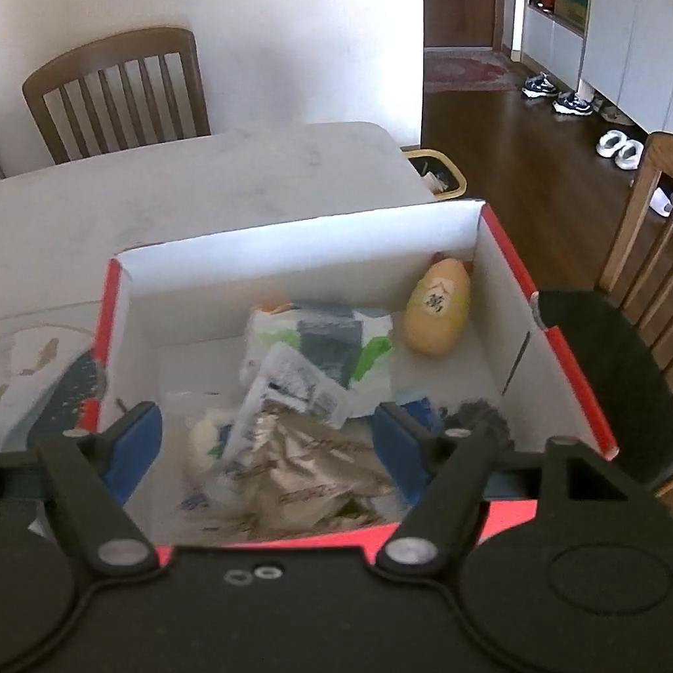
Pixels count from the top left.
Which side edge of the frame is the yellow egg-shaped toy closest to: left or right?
Right.

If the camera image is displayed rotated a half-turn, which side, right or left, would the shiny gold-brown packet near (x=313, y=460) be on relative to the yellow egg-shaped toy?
Right.

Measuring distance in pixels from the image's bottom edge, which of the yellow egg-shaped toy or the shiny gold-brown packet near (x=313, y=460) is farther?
The yellow egg-shaped toy.

